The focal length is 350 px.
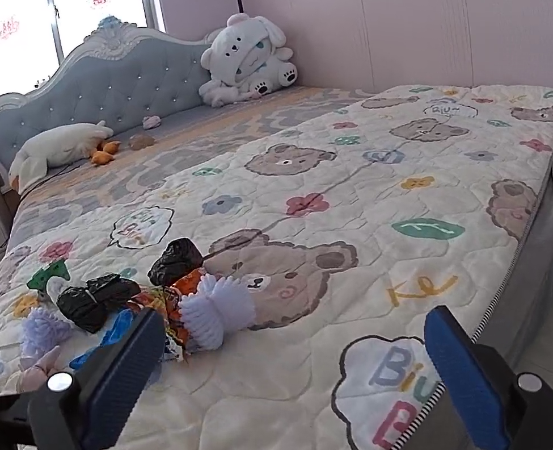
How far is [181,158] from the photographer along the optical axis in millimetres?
1200

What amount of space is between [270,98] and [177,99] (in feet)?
2.16

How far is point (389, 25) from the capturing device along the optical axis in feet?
4.90

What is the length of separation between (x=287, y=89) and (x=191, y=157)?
1278 millimetres

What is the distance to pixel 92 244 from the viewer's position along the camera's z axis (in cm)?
64.1

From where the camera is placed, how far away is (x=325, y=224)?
0.55m

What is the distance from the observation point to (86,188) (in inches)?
43.78

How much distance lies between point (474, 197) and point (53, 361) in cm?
66.2

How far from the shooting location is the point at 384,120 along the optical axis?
3.518 ft

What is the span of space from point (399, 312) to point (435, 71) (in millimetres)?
1490

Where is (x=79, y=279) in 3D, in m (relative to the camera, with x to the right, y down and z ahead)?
(-0.347, 0.097, 0.540)

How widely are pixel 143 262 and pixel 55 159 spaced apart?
56.81 inches

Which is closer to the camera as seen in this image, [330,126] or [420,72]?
[330,126]

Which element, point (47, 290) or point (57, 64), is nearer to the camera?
point (47, 290)

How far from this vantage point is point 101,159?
1437 mm

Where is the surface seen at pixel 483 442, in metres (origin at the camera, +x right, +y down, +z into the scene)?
(0.051, 0.055, 0.063)

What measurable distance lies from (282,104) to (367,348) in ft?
5.33

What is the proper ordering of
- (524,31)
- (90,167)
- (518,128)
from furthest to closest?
(90,167), (524,31), (518,128)

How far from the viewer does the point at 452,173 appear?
2.025 ft

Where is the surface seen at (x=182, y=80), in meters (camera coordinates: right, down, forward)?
(-0.648, -0.967, 2.159)

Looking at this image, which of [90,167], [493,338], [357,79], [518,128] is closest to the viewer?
[493,338]

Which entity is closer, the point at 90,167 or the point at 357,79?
the point at 90,167

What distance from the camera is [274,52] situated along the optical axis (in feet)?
6.96
